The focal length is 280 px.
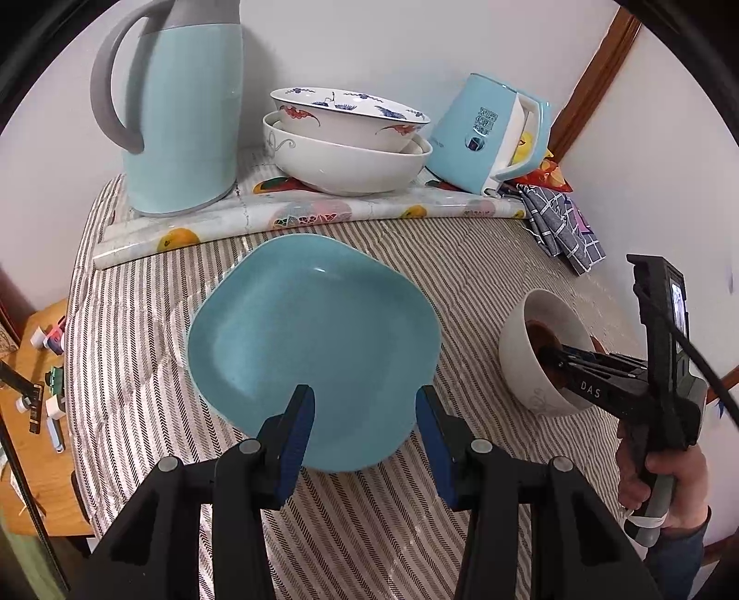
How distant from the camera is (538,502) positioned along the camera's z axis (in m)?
0.060

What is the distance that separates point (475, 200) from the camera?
352 mm

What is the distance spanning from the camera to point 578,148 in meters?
0.522

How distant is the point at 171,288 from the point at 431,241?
0.885 feet

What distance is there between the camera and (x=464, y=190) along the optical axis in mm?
406

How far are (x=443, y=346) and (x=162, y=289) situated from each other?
238mm

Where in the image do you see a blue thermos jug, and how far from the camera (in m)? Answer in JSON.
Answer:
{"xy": [184, 116], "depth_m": 0.148}

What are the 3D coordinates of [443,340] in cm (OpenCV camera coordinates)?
(6.8, 1.8, 24.1)

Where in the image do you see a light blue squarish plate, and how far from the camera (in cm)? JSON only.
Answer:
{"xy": [314, 333], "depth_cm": 19.3}

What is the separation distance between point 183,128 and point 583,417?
49.9cm

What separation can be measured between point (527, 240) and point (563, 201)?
0.173 m

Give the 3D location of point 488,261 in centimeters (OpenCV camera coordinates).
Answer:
(15.6, -7.5, 33.1)

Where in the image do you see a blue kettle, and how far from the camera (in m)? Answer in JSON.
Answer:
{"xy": [489, 134], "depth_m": 0.323}

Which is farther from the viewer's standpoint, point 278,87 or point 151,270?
point 278,87

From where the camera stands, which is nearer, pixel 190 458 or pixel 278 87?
pixel 190 458

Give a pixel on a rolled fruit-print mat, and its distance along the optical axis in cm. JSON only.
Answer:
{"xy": [300, 217], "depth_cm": 24.2}

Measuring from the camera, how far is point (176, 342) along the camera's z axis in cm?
16.9

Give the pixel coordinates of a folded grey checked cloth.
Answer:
(563, 222)

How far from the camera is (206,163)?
0.201 meters

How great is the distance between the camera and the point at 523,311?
20.2 cm

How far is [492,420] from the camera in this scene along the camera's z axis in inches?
8.41

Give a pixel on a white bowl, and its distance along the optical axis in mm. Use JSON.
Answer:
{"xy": [521, 351], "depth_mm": 193}

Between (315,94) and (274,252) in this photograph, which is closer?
(274,252)
